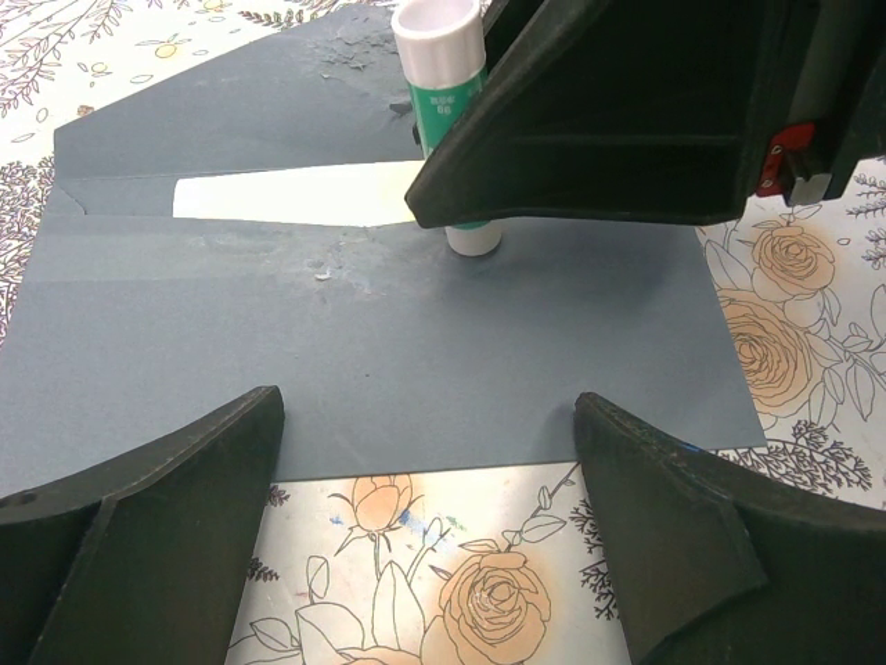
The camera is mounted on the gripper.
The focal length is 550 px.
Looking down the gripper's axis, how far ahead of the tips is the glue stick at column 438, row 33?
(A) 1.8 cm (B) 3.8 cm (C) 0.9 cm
B
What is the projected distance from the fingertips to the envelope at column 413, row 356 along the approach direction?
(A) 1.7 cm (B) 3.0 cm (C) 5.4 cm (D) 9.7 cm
A
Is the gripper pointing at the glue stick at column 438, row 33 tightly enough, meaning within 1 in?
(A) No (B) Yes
A
